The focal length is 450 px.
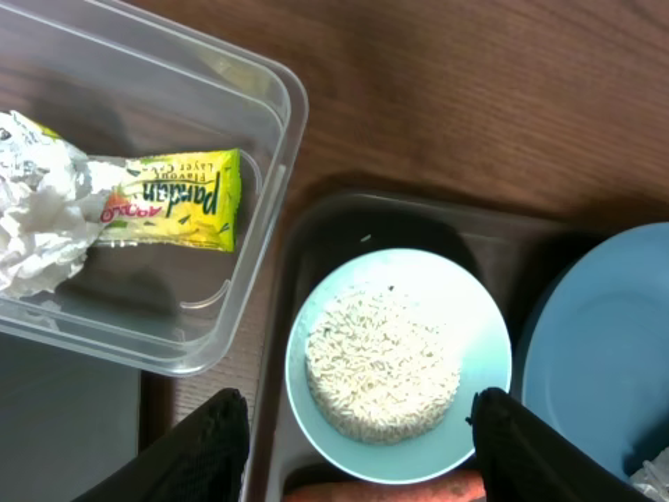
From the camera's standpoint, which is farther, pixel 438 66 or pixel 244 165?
pixel 438 66

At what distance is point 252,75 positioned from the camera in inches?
7.64

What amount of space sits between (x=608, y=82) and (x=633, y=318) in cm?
16.9

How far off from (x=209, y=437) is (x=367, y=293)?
0.200 meters

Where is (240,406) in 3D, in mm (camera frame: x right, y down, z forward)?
(-19, 32, 94)

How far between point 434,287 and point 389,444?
9.2 cm

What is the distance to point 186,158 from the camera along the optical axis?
25.3 cm

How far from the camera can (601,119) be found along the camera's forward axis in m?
0.312

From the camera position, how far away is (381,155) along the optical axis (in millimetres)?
292

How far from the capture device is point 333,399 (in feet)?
0.834

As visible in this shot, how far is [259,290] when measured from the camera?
27.7cm

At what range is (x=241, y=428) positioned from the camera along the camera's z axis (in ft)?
0.308

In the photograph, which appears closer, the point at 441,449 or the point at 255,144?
the point at 441,449

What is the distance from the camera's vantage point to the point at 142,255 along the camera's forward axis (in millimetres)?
270

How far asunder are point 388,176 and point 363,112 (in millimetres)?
45

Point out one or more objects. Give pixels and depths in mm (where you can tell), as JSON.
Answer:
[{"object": "yellow-green wrapper", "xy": [166, 202], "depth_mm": 242}, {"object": "napkin", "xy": [27, 222], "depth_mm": 218}, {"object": "clear tub", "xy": [243, 265]}]

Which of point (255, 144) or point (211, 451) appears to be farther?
point (255, 144)

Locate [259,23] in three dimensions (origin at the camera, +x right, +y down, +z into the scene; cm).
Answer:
(-4.7, -14.6, 29.1)
